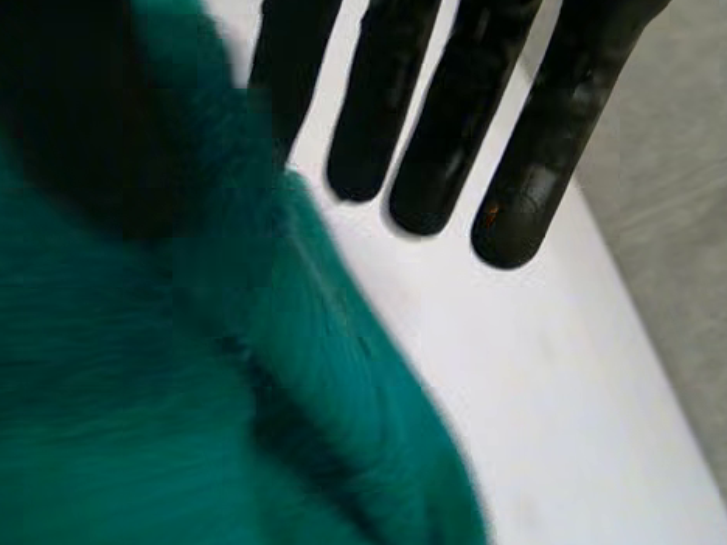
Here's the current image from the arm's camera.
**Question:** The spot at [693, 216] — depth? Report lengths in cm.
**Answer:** 56.1

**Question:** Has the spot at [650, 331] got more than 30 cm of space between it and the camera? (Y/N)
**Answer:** Y

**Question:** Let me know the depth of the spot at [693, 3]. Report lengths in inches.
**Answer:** 22.7

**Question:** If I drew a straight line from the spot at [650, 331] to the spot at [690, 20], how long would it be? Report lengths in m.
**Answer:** 0.288

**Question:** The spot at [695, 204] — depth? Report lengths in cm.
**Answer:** 56.1

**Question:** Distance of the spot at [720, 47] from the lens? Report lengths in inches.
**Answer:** 22.1

